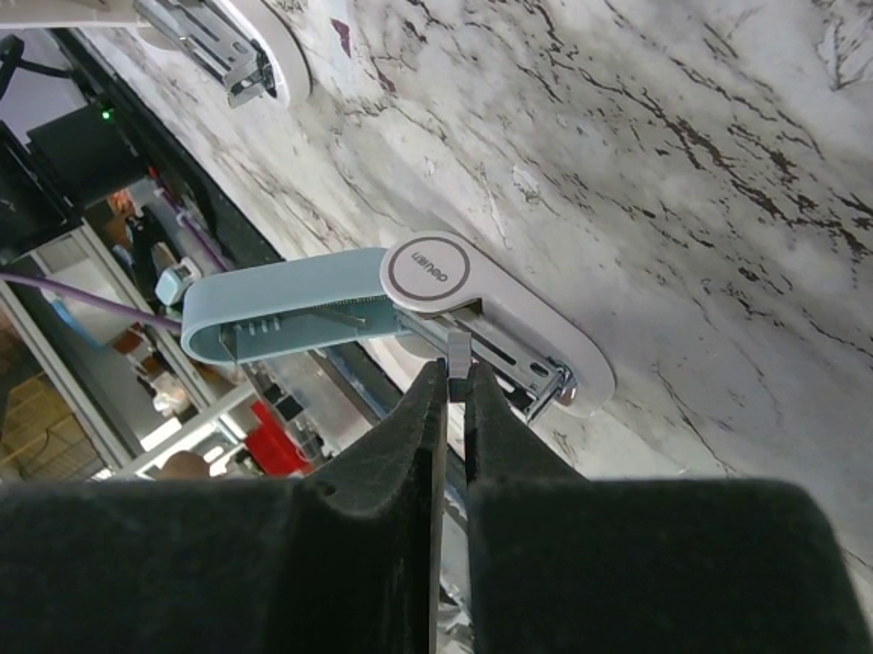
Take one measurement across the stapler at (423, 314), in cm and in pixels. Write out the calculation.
Actual size ≈ 10.1 cm
Endpoints: (215, 276), (596, 347)
Size in the image = √((596 - 215)² + (347 - 276)²) = 388 px
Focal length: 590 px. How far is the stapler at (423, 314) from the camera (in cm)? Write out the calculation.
Distance = focal length · actual size / size in the image = 590 · 10.1 / 388 = 15.4 cm
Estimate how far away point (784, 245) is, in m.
0.086
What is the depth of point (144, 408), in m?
2.158
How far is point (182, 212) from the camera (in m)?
0.539
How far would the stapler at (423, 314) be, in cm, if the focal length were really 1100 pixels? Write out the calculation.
Distance = focal length · actual size / size in the image = 1100 · 10.1 / 388 = 28.6 cm
